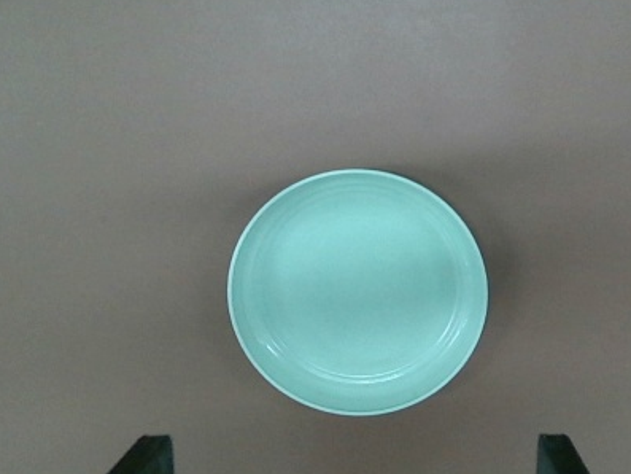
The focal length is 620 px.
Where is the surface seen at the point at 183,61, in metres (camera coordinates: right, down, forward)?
(-0.096, -0.131, 0.468)

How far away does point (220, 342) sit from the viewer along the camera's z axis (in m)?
0.520

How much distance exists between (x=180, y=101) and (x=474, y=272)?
0.257 meters

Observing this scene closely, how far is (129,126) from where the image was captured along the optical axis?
485 mm

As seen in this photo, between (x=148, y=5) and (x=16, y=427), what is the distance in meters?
0.366

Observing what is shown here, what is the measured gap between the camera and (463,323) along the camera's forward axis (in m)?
0.477

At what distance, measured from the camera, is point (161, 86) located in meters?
0.475

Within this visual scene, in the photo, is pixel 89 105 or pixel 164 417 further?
pixel 164 417

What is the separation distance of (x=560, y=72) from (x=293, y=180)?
0.218 meters

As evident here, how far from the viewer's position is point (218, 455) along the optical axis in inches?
21.45

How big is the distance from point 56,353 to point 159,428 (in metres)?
0.104

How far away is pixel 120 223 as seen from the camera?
1.656 ft

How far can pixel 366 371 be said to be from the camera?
0.503 meters

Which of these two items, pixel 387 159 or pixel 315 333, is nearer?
pixel 387 159

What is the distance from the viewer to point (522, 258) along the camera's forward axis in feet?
1.551

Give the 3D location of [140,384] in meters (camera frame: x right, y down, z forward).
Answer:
(-0.143, 0.121, 0.536)

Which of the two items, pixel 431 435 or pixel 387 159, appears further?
pixel 431 435

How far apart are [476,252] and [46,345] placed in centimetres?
35.7

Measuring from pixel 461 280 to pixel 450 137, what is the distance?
11.2 centimetres

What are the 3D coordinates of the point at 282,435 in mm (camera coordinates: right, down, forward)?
(-27, 167, 534)

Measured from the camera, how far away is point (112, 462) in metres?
0.557
